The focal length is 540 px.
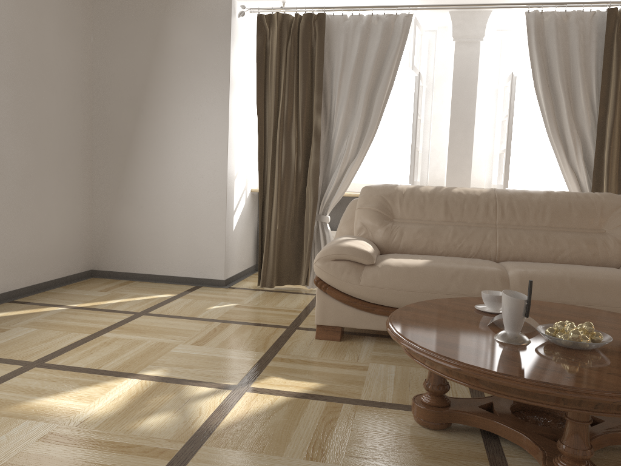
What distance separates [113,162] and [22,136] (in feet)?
2.81

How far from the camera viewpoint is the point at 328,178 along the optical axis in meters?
4.40

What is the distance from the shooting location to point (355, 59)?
13.8ft

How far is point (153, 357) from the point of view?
265cm

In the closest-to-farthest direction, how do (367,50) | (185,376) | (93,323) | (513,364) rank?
(513,364), (185,376), (93,323), (367,50)

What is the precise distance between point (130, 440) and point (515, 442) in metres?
1.30

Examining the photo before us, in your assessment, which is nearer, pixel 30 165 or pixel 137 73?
pixel 30 165

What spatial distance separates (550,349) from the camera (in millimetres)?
1721

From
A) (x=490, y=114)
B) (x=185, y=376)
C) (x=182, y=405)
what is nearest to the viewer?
(x=182, y=405)

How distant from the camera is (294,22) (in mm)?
4210

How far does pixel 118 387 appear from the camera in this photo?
2.26 m

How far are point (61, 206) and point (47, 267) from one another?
485 millimetres

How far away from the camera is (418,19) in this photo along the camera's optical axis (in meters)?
4.57

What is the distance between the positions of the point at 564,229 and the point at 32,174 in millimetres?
3610

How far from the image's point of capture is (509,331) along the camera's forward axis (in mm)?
1795

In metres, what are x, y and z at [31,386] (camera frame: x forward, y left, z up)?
(2.24, 1.16, -0.64)

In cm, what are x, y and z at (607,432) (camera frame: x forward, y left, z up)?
(184, -102, -68)

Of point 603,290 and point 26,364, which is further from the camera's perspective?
point 603,290

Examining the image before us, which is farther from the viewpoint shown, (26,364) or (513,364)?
(26,364)

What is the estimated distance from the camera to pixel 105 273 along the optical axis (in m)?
4.59

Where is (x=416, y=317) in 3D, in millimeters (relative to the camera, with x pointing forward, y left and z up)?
(2069, -407, -323)

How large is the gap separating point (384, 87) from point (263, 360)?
2456mm

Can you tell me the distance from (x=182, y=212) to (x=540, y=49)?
302cm
